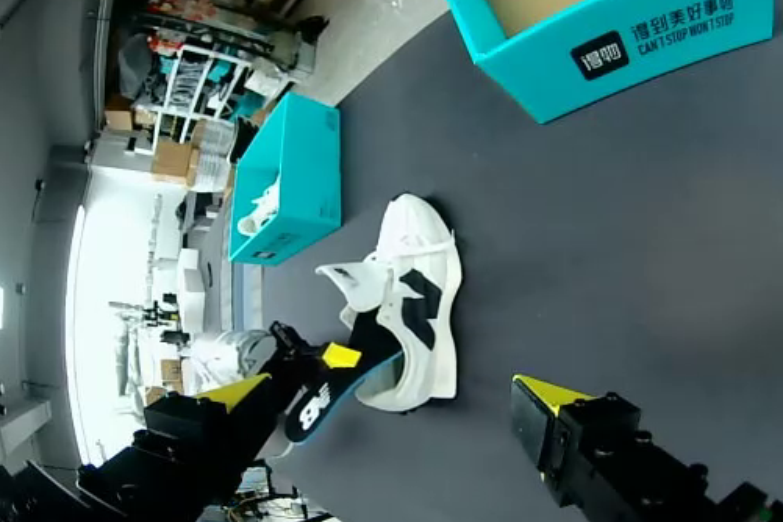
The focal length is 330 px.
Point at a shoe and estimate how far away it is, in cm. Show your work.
Position in the image: (408, 278)
Endpoints: (380, 238), (430, 398)
Apparent span = sqrt((430 - 380)**2 + (398 - 238)**2) = 168 px
True span ~ 21.7 cm
Depth = focal length * true span / apparent span = 330 * 21.7 / 168 = 42.6 cm
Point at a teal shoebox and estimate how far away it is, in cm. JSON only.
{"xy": [294, 150], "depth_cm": 60.3}
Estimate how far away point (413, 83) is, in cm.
52.7
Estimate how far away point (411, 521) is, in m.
0.427
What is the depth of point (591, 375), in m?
0.278
